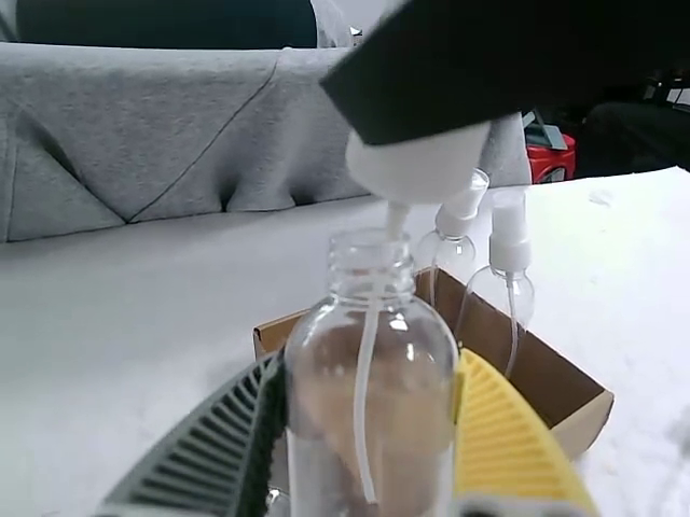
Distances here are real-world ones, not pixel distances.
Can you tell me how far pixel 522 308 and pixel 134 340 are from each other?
280mm

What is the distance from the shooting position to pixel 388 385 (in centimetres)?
11.2

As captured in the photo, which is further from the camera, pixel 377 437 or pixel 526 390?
pixel 526 390

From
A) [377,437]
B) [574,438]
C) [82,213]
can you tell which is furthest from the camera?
[82,213]

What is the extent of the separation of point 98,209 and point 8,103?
5.16 inches

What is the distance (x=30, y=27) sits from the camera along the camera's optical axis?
488 mm

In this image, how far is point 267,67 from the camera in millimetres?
333

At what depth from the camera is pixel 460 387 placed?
123mm

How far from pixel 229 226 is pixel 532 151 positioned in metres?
1.118

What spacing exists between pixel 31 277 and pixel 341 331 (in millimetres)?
415

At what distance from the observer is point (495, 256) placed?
0.269m

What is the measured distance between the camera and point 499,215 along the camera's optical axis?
10.14 inches

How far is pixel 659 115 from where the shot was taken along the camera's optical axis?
4.000ft

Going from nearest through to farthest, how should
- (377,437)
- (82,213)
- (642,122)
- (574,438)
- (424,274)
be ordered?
(377,437)
(574,438)
(424,274)
(82,213)
(642,122)

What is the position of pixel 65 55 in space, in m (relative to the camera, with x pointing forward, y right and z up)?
(0.297, -0.172, 0.125)

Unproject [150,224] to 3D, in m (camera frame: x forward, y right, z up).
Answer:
(0.496, -0.200, 0.036)

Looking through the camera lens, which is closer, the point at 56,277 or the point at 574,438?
the point at 574,438

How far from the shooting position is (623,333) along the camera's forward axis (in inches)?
15.43

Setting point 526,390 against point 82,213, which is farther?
point 82,213

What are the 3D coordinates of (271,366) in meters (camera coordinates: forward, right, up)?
(0.125, -0.019, -0.028)

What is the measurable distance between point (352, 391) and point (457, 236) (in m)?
0.208

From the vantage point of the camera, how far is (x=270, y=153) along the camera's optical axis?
0.419 m

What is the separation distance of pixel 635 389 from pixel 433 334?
0.296 meters
